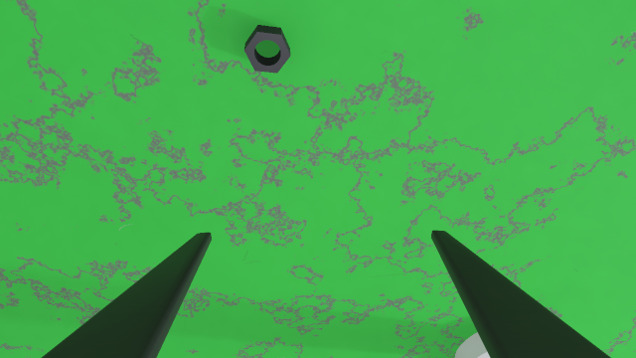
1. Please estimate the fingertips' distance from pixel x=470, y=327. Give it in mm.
The gap between the jaw tips and pixel x=470, y=327 is about 247 mm.
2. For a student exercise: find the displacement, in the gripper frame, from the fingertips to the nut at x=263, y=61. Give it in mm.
The move that takes the tool tip to the nut at x=263, y=61, in its own frame, is 24 mm to the left, 48 mm up and 60 mm forward.
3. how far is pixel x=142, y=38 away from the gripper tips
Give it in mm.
Measured from the fingertips, pixel x=142, y=38 is 108 mm away.
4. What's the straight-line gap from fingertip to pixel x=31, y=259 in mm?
The distance separating pixel x=31, y=259 from the fingertips is 198 mm.
